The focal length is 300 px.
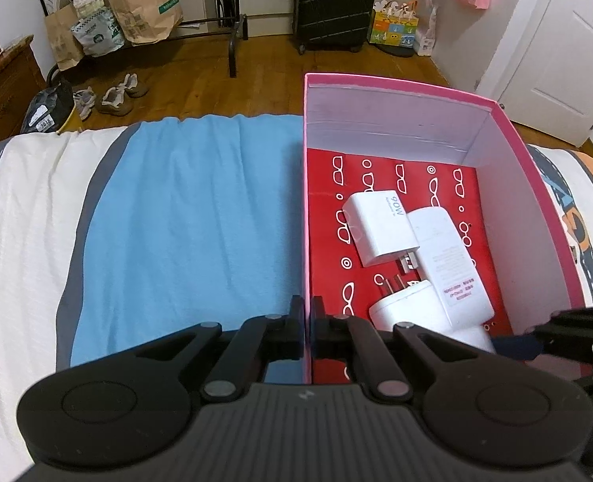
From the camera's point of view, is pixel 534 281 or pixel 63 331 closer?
pixel 534 281

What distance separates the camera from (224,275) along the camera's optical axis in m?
0.26

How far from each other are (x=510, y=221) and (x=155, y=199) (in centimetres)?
36.5

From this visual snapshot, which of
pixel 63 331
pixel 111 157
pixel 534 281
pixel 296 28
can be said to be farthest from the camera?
pixel 296 28

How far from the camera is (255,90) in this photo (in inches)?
41.25

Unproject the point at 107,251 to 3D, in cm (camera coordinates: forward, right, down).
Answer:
(26.3, -19.7, 1.1)

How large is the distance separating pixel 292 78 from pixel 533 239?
1.15m

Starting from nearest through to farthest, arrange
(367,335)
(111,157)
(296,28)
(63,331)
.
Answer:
(367,335) < (63,331) < (111,157) < (296,28)

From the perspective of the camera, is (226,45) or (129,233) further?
(226,45)

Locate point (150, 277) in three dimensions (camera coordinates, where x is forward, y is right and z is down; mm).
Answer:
(254, -138, 35)

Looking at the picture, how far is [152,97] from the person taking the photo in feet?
3.33

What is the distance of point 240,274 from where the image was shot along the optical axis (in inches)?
10.20

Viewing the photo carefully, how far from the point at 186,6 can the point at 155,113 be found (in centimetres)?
70.9

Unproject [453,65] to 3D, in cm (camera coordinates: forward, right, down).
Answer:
(115.2, 79.1, -89.2)

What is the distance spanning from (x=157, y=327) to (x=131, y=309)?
33mm

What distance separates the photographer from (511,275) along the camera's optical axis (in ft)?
0.75

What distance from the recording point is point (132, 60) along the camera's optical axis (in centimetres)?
116.5

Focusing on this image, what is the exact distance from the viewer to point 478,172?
11.11 inches

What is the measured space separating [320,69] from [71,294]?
4.147 ft

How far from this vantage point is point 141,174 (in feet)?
1.02

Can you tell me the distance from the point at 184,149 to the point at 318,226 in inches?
7.94

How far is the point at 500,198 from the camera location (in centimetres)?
24.5

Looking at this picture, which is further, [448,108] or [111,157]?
[111,157]
